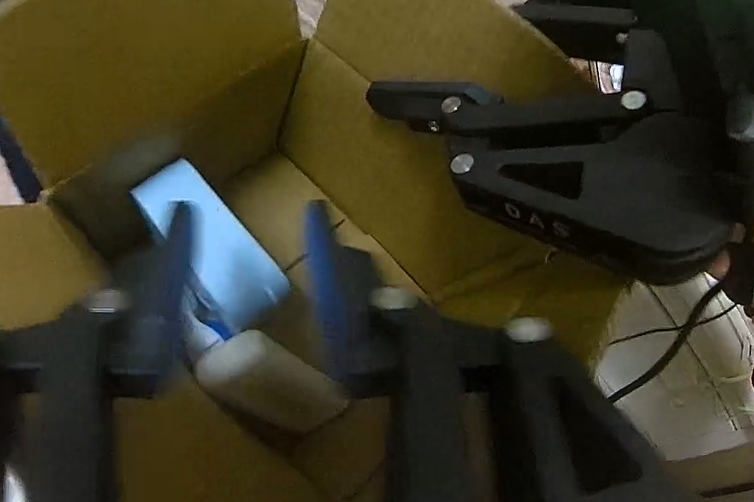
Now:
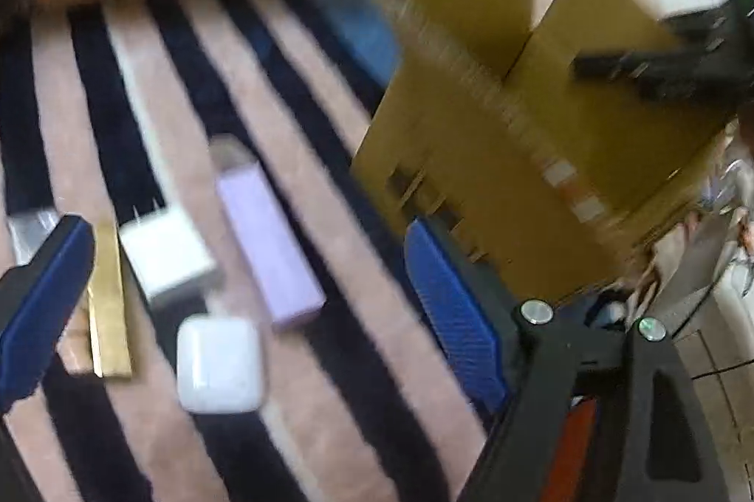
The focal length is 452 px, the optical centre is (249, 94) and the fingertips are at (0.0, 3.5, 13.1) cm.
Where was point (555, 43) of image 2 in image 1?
[344, 58]
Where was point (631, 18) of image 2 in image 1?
[463, 8]
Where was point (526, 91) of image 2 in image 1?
[314, 129]
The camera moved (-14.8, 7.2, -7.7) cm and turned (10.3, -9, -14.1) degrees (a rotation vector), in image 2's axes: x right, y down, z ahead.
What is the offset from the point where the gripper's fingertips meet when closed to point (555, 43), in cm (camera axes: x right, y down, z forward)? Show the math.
In image 1: (344, 58)
Lens distortion: too large to triangulate
Estimated depth ≈ 26.3 cm
Right of the camera ≈ 21.5 cm
Down from the camera ≈ -3.6 cm
Offset = (right, down, depth) − fingertips = (21.5, -3.6, 26.3) − (0.0, 3.5, 13.1) = (21.5, -7.1, 13.2) cm
Between the fingers? no
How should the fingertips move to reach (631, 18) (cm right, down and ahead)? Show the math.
In image 1: (463, 8)
Lens distortion: too large to triangulate
Estimated depth ≈ 20.1 cm
Right of the camera ≈ 23.6 cm
Down from the camera ≈ -4.7 cm
Offset = (right, down, depth) − fingertips = (23.6, -4.7, 20.1) − (0.0, 3.5, 13.1) = (23.6, -8.2, 7.0) cm
Between the fingers? no
